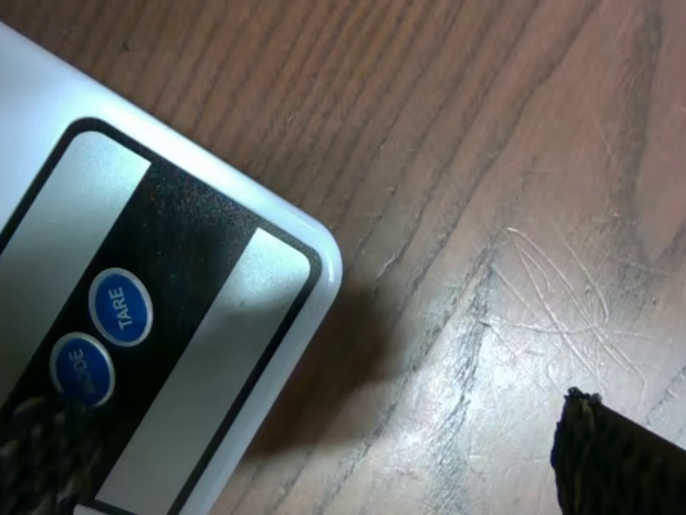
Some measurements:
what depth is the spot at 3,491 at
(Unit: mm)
about 74 mm
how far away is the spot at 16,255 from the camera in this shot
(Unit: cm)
about 9 cm
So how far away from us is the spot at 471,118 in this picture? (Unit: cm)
about 13 cm
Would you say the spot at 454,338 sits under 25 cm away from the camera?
yes
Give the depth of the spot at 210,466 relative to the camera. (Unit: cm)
about 11 cm
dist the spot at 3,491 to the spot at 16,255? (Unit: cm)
about 4 cm
